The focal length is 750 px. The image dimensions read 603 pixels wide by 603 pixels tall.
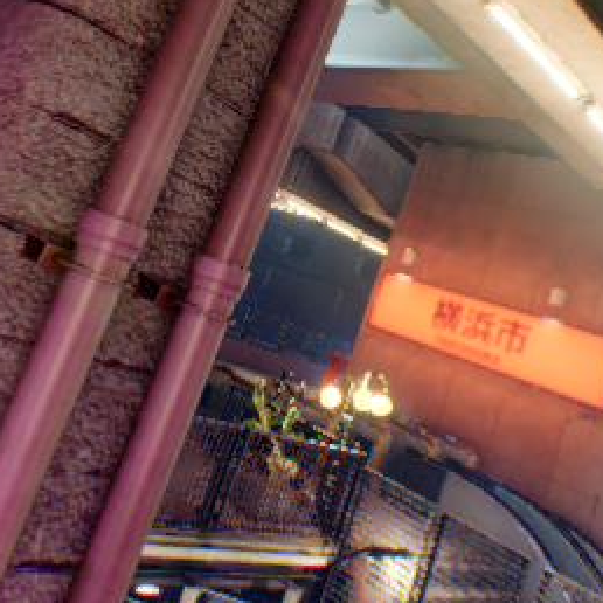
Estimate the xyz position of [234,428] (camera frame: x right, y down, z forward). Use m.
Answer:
(-0.82, 1.37, 9.21)

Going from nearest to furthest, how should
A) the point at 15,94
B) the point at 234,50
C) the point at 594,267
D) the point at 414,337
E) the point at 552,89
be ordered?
the point at 15,94 → the point at 234,50 → the point at 552,89 → the point at 594,267 → the point at 414,337

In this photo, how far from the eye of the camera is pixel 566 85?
27.3ft

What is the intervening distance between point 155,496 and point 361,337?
19761 millimetres

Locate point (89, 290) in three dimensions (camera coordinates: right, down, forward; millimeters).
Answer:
(-714, -50, 2506)

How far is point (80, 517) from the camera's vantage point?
10.5ft

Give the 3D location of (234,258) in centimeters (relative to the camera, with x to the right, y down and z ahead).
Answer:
(-27, -19, 292)

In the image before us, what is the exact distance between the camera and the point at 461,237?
21223 mm

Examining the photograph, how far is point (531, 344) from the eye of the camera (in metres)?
19.2

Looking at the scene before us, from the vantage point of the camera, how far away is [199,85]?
2579 millimetres

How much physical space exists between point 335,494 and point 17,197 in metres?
9.44

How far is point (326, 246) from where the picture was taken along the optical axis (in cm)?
5696

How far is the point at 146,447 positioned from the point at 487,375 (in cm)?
1785

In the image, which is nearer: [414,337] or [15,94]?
[15,94]

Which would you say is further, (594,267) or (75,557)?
(594,267)

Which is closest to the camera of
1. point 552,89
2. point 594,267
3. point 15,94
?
point 15,94

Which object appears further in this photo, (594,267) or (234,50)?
(594,267)

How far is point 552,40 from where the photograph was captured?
754 cm

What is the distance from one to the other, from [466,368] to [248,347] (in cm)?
1197

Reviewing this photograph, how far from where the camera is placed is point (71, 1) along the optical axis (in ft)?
8.28

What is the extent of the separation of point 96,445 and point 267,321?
61932mm

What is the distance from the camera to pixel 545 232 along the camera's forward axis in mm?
19738

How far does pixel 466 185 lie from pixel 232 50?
62.9 feet
